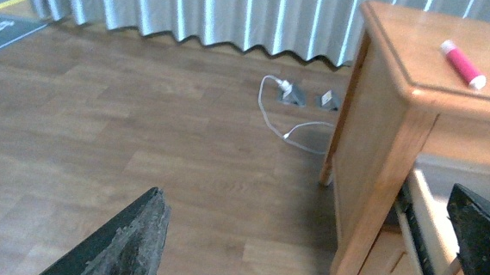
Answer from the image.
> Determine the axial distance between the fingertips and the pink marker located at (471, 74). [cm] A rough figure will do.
Approximately 31 cm
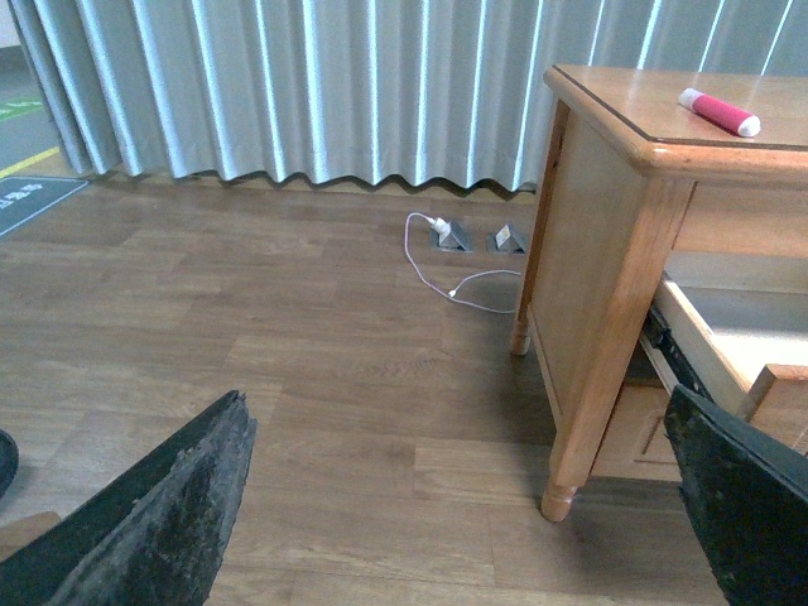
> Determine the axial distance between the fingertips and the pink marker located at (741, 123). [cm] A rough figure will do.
Approximately 33 cm
